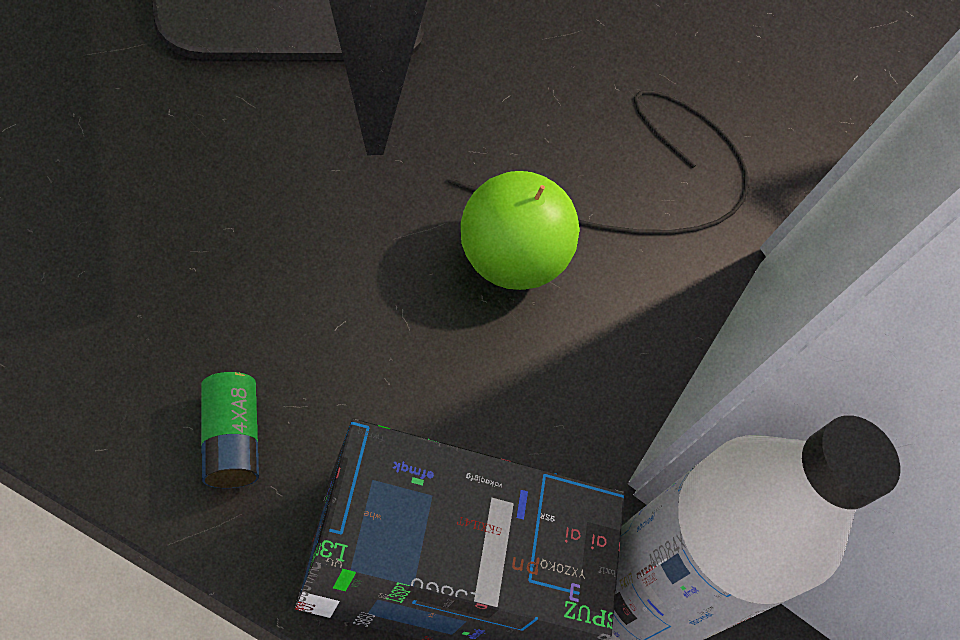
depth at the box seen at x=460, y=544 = 40.0 cm
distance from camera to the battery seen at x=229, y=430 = 45.0 cm
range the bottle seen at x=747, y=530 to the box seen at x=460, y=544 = 11.6 cm
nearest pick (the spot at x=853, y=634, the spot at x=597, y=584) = The spot at x=597, y=584
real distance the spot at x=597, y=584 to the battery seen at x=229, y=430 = 18.2 cm
